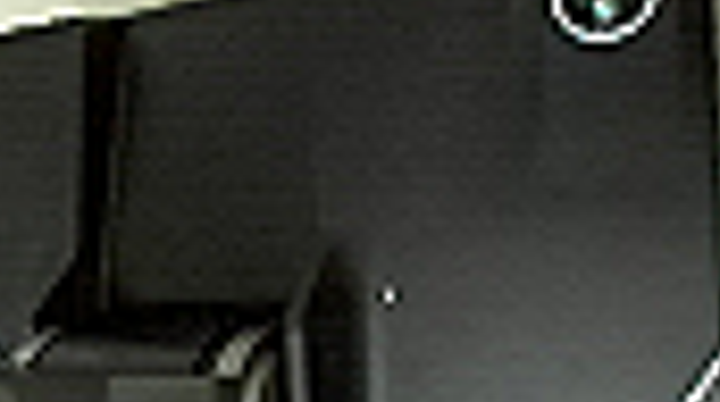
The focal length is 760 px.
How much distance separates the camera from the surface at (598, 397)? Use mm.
about 413 mm
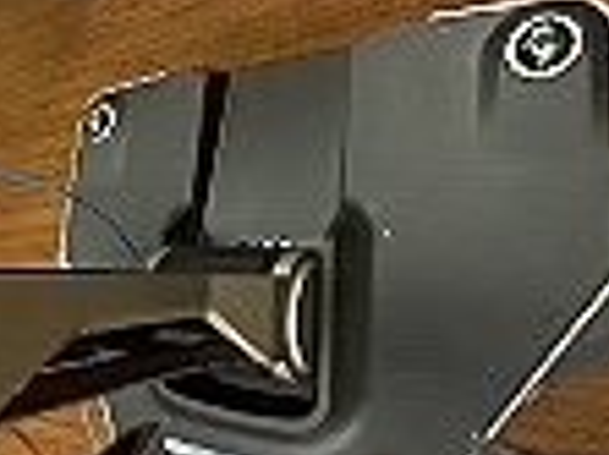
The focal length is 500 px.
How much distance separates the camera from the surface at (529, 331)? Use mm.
about 423 mm
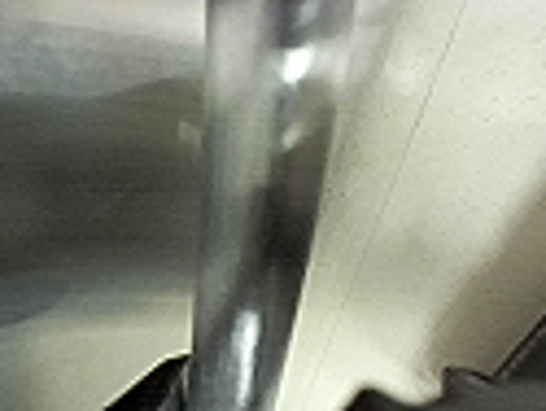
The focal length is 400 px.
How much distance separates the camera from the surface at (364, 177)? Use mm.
about 835 mm
